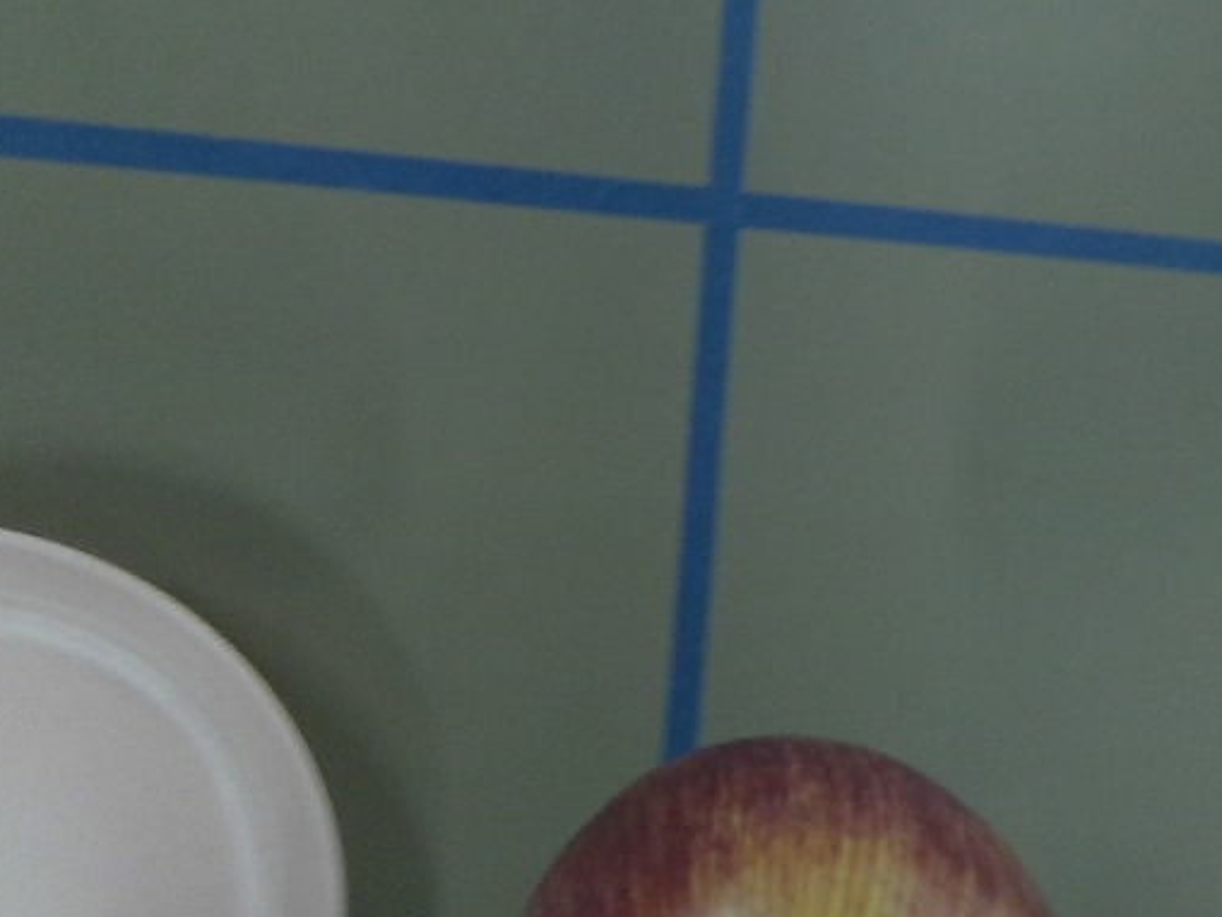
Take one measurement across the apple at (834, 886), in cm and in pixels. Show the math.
True size ≈ 7.8 cm
Endpoints: (537, 886), (1035, 886)
Size in the image = 1035 - 537 = 498 px
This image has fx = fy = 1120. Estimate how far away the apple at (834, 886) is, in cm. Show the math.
Depth = focal length * true size / size in the image = 1120 * 7.8 / 498 = 17.5 cm
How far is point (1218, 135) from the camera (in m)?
0.345
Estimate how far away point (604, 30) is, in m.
0.305
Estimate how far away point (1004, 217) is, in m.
0.331
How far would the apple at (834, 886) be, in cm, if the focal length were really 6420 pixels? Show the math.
Depth = focal length * true size / size in the image = 6420 * 7.8 / 498 = 100.6 cm
